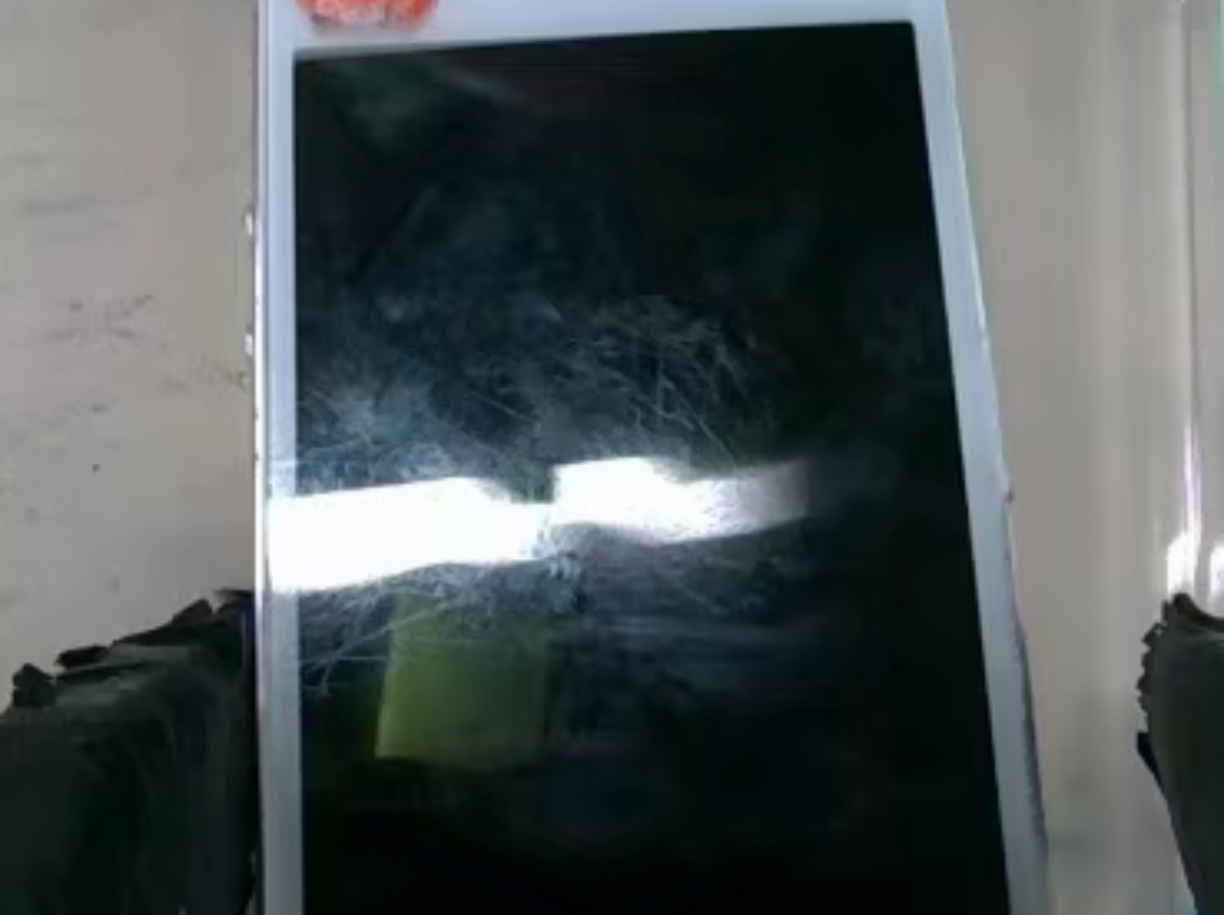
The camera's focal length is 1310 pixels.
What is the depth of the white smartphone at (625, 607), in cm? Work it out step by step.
Physical size ≈ 5.3 cm
Opposite edges: (261, 614), (1014, 601)
Size in the image = √((1014 − 261)² + (614 − 601)²) = 753 px
Depth = focal length × physical size ÷ size in the image = 1310 × 5.3 ÷ 753 = 9.2 cm
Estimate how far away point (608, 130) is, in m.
0.10
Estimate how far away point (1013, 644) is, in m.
0.09
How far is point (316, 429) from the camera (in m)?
0.10
